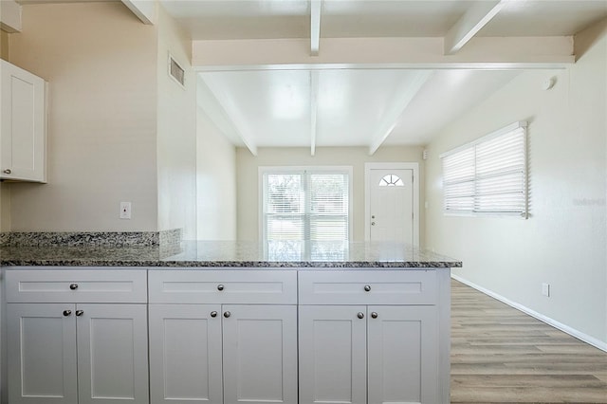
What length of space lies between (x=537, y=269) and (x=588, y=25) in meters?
2.18

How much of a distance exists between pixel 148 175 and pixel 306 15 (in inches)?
62.1

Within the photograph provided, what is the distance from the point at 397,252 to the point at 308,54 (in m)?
1.79

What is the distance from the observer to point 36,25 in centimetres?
226

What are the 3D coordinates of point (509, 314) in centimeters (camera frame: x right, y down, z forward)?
(213, 116, 352)

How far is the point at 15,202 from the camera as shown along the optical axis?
2240 millimetres

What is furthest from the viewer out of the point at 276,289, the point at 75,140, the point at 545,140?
the point at 545,140

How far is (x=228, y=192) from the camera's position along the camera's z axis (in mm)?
6262

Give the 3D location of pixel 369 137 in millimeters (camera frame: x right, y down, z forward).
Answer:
(1185, -1151, 6121)

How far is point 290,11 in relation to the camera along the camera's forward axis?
2.39 metres

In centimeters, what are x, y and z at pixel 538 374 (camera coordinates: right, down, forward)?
(158, 116, 229)

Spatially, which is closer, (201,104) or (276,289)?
(276,289)

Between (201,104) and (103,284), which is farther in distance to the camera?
(201,104)

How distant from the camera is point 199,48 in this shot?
2.82 m

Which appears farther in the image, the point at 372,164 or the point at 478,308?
the point at 372,164

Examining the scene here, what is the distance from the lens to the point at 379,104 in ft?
14.3

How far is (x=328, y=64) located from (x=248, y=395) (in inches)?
95.3

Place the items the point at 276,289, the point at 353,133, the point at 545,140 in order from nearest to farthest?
the point at 276,289 < the point at 545,140 < the point at 353,133

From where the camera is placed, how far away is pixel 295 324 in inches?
66.2

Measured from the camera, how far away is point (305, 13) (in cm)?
242

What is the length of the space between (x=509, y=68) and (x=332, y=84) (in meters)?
1.65

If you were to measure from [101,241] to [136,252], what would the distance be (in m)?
0.46

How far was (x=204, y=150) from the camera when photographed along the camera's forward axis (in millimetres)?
4719
